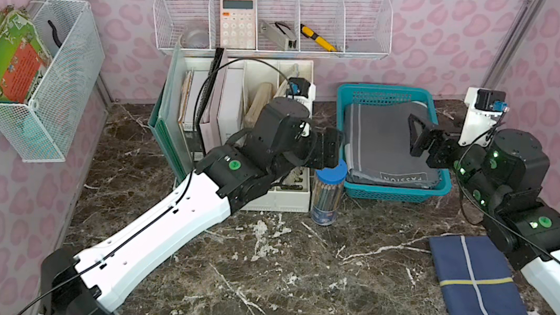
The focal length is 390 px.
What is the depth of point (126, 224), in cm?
96.9
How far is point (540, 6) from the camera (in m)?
0.99
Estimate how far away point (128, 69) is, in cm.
119.0
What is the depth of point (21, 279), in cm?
86.3
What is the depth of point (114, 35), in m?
1.10
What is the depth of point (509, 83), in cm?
115.1
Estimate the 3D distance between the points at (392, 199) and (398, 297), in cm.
23.5
